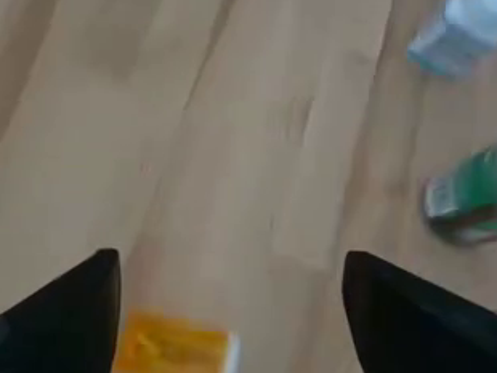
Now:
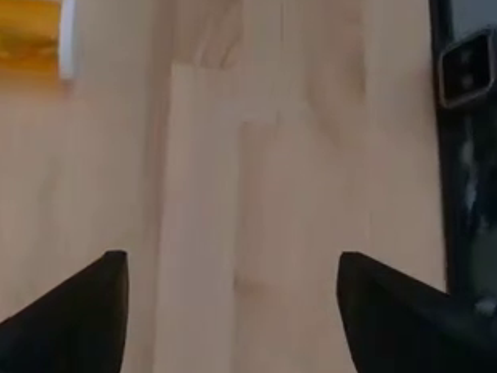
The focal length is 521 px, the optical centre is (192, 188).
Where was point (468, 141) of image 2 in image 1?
out of view
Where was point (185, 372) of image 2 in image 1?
out of view
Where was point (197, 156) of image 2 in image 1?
out of view
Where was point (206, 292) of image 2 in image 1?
out of view
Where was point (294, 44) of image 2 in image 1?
out of view
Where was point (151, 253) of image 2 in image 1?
out of view
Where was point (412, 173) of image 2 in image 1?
out of view
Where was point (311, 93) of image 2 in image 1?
out of view
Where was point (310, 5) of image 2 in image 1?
hidden
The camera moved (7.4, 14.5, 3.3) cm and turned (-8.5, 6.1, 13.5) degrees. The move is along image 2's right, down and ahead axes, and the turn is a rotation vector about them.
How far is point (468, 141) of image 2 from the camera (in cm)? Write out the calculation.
Match in image 1: out of view, so can't triangulate
Depth ≈ 35.7 cm
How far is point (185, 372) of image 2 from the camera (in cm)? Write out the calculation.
Match in image 1: out of view, so can't triangulate
Depth ≈ 29.9 cm
